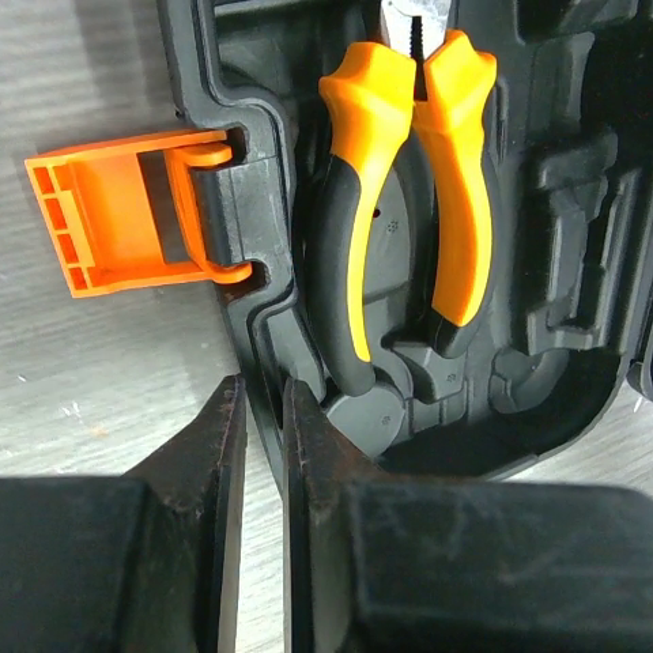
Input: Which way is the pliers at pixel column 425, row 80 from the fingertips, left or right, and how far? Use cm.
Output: right: 3.8 cm
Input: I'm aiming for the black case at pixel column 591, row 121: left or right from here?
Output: right
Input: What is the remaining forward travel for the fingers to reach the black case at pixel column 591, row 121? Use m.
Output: 0.071 m
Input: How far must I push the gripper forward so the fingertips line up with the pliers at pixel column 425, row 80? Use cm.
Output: 3.7 cm
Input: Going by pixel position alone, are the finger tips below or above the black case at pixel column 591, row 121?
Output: below
